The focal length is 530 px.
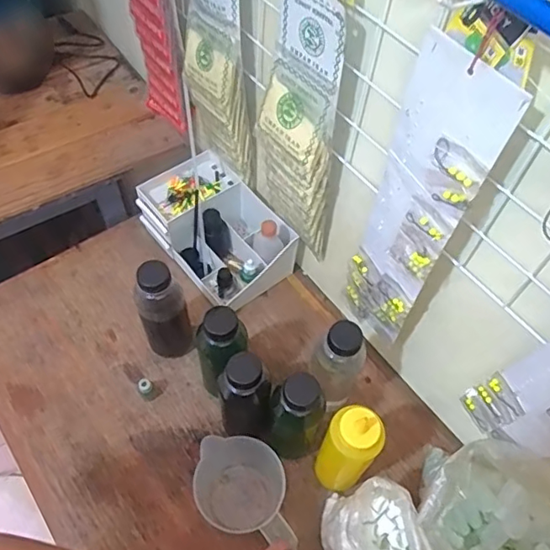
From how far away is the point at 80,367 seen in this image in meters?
0.767

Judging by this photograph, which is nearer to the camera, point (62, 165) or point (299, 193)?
point (299, 193)

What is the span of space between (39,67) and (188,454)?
2.586ft

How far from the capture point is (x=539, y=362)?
49.8 cm

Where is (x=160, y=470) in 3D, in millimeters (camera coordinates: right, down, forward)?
(-151, 257, 694)

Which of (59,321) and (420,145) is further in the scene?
(59,321)

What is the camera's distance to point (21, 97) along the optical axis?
3.085 ft

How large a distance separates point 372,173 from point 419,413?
1.162 ft

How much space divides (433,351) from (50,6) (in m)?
1.007

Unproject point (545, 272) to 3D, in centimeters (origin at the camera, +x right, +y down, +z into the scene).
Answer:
(23.8, -0.3, 46.6)

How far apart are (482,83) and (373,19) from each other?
0.459ft

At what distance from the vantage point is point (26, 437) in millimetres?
712

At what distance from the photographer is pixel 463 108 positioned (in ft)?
1.347

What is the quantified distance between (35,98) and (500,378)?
87.5 cm

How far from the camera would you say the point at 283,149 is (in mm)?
612

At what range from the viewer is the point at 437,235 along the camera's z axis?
1.622ft

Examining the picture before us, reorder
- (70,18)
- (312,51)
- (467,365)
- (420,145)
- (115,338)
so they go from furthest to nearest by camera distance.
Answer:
1. (70,18)
2. (115,338)
3. (467,365)
4. (312,51)
5. (420,145)

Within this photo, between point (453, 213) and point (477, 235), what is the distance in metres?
0.067

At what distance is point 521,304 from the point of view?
51.2 centimetres

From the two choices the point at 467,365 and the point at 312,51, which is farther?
the point at 467,365

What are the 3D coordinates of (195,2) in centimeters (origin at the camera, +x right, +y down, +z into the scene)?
(-9.5, -32.8, 63.5)

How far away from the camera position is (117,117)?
0.924 m

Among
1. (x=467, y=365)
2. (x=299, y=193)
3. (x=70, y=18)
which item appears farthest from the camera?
(x=70, y=18)
